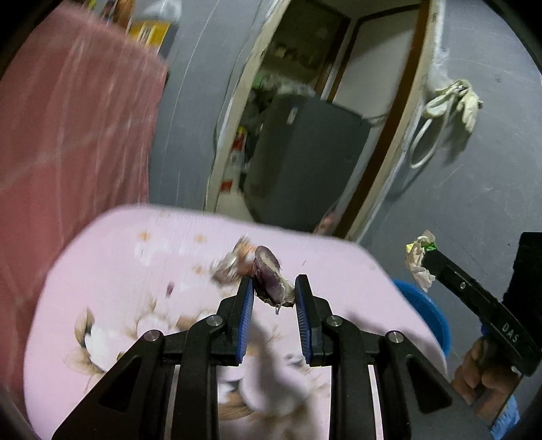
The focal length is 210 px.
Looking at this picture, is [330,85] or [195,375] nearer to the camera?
[195,375]

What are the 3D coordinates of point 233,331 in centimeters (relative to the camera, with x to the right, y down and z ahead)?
(-1.5, 4.0, 7.3)

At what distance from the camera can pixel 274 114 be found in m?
1.214

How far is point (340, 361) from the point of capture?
0.056 m

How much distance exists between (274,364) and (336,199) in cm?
128.7

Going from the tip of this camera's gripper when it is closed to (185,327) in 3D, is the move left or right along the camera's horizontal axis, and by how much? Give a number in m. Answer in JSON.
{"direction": "left", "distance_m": 0.068}

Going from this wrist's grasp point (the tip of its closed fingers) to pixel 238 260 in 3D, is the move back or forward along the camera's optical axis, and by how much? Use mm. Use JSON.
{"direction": "forward", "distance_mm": 74}

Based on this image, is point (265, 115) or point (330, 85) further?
point (330, 85)

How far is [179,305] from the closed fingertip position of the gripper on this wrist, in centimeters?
8.9

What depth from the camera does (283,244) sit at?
0.304 m

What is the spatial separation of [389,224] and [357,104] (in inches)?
37.76

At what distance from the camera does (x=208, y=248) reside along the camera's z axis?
9.17 inches

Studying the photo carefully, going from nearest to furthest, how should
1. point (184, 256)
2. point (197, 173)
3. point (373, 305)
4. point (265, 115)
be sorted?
1. point (184, 256)
2. point (373, 305)
3. point (197, 173)
4. point (265, 115)

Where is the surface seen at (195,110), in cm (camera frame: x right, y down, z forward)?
(-22.4, -34.7, 50.9)

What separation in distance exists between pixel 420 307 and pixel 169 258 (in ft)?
2.030

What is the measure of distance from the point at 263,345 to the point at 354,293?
0.152m

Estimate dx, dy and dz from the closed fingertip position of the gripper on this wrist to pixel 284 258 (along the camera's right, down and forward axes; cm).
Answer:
(1.6, 0.6, 14.4)

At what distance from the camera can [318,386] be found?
0.121 meters

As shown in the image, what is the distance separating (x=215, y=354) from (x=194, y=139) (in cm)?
62.7

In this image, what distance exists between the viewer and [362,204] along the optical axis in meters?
0.956

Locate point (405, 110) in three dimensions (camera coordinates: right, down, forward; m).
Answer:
(0.619, -0.550, 0.701)

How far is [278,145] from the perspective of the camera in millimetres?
1132

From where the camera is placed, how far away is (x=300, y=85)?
5.303 feet

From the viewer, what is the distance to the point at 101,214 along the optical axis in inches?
10.36

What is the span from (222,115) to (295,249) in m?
0.478

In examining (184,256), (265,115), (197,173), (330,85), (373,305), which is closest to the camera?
(184,256)

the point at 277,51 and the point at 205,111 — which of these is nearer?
the point at 205,111
